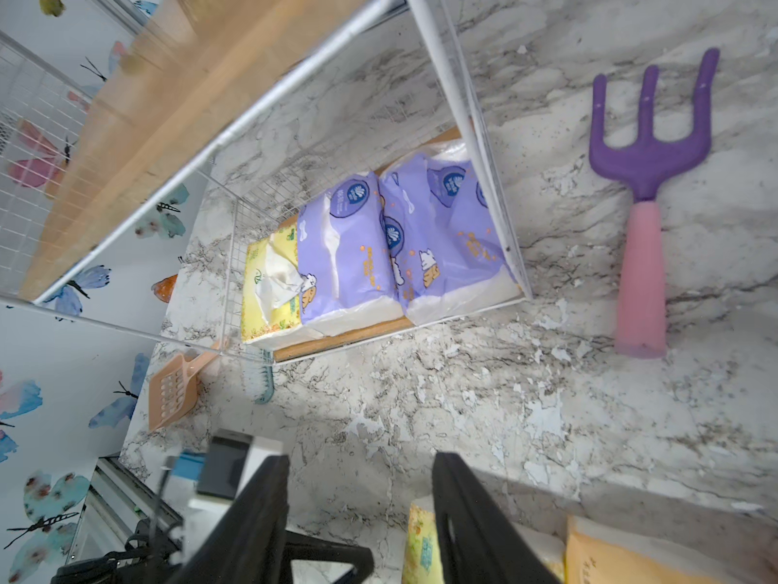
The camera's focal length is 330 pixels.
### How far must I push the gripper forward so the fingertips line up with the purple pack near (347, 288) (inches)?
7.9

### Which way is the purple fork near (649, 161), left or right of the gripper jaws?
right

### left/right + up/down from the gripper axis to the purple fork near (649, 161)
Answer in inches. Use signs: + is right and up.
8.8, 2.3

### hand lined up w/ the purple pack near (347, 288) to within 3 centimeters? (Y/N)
N.

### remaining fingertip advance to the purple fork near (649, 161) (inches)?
7.9

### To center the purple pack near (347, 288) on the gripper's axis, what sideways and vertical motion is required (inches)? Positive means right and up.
-0.2, -1.7

